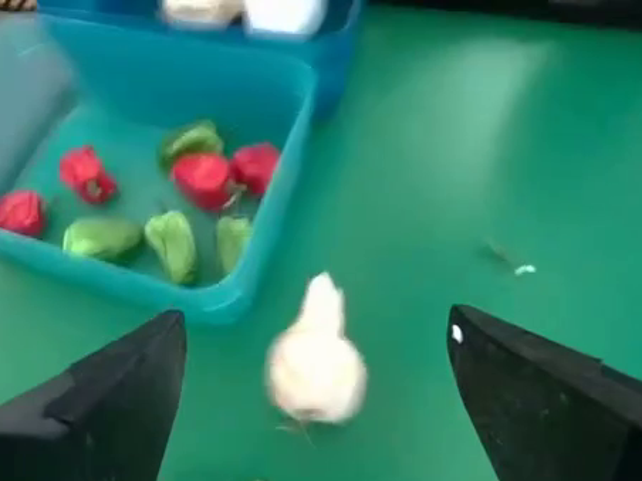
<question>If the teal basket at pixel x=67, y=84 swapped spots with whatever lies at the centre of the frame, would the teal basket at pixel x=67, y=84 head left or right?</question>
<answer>right</answer>
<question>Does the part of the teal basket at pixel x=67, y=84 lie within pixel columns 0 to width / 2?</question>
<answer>yes</answer>
